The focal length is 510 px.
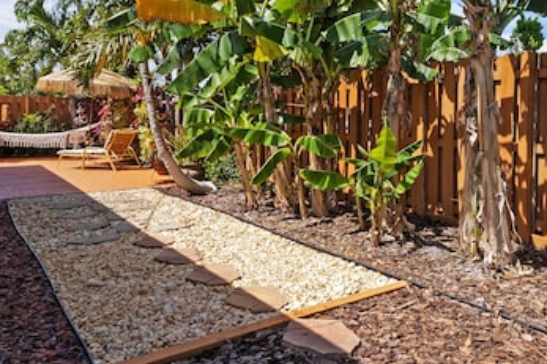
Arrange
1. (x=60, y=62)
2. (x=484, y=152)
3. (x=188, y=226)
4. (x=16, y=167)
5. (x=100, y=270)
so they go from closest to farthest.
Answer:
1. (x=484, y=152)
2. (x=100, y=270)
3. (x=188, y=226)
4. (x=16, y=167)
5. (x=60, y=62)

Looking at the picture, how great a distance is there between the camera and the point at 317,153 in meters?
5.51

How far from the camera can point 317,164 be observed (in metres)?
6.28

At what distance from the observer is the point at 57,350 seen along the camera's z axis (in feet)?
11.0

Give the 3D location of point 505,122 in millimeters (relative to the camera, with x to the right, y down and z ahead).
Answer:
(2261, -579, 4674)

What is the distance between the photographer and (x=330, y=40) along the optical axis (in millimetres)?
5246

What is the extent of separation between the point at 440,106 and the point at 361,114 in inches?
55.4

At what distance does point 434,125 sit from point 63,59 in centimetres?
2152

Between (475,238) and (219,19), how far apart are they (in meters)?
3.88

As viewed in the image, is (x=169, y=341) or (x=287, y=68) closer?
(x=169, y=341)

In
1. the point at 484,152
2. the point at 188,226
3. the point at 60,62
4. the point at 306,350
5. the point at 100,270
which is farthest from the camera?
the point at 60,62

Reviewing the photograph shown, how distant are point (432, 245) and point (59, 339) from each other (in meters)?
3.27

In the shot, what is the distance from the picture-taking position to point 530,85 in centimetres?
441

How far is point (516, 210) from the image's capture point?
4724 mm

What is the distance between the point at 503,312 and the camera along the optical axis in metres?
3.33

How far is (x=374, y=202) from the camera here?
5070mm

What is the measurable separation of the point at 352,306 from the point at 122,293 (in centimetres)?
182

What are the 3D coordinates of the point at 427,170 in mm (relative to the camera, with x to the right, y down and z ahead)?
(1814, -129, 5786)

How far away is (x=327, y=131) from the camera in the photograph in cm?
629

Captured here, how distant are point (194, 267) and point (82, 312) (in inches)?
45.4

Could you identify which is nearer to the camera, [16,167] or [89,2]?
[16,167]

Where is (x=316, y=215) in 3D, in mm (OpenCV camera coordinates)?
(562, 407, 6518)

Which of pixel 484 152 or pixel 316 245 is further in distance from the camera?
pixel 316 245
